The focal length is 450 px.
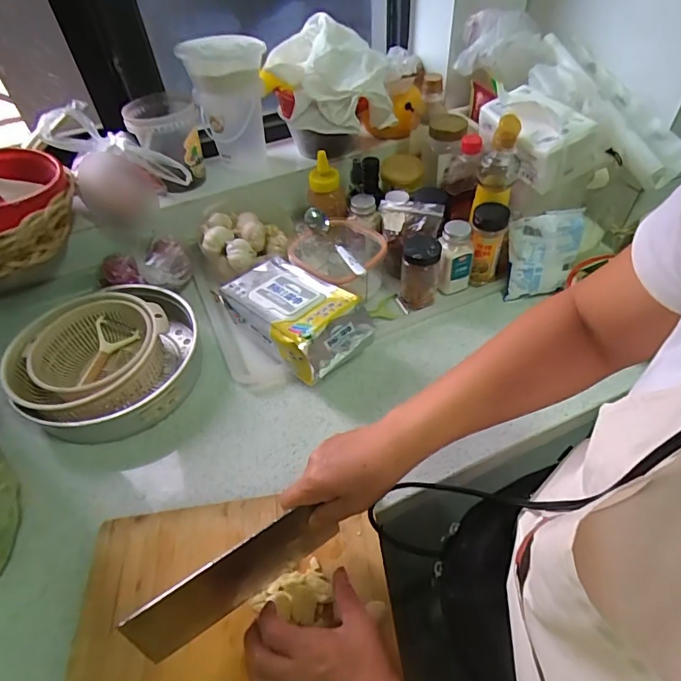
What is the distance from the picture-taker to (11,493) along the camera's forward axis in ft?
1.726

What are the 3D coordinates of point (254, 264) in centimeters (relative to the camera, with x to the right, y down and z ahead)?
(-14.0, -12.3, 73.7)

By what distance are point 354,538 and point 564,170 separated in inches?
22.96

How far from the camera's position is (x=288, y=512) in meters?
0.407

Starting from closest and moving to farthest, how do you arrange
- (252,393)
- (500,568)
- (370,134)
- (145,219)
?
(500,568), (252,393), (145,219), (370,134)

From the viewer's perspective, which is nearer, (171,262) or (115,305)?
(115,305)

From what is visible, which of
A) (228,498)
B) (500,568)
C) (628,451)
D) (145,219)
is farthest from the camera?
(145,219)

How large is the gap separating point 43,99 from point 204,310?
0.480 meters

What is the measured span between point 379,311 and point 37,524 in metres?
0.541

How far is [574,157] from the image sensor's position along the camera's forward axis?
2.143 feet

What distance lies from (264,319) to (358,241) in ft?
0.773

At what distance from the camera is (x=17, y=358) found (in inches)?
24.09

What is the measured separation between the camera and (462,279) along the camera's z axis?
0.756m

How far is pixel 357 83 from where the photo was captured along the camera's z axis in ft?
2.445

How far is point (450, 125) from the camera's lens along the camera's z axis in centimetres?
75.7

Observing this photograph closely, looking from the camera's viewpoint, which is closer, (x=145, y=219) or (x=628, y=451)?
(x=628, y=451)

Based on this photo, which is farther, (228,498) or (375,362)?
(375,362)

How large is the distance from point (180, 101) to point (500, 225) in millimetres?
566

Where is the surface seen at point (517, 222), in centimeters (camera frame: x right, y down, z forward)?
(27.9, -18.5, 71.3)

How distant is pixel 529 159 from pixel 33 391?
746mm

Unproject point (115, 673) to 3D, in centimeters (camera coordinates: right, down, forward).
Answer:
(-21.2, 31.4, 42.8)

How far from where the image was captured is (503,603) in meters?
0.360

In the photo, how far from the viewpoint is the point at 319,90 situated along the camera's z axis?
0.761 meters
